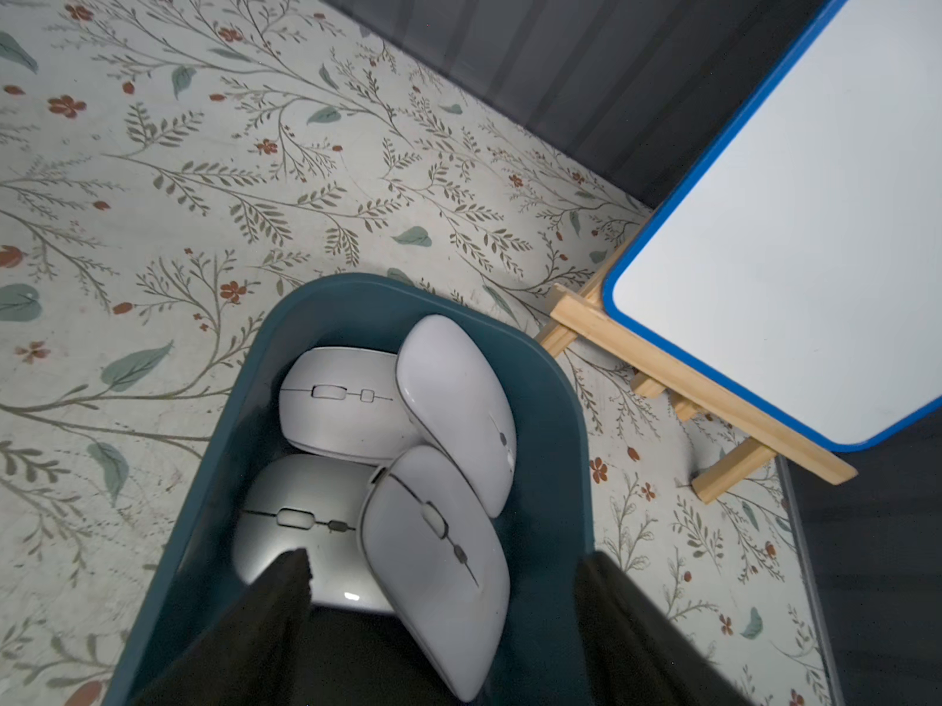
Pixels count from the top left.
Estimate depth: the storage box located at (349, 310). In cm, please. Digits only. 20.2
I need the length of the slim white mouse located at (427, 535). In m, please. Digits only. 0.094
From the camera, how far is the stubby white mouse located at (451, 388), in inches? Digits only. 7.4
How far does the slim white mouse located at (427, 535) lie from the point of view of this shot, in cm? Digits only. 16.8
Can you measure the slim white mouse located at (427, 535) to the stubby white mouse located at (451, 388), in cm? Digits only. 6.1
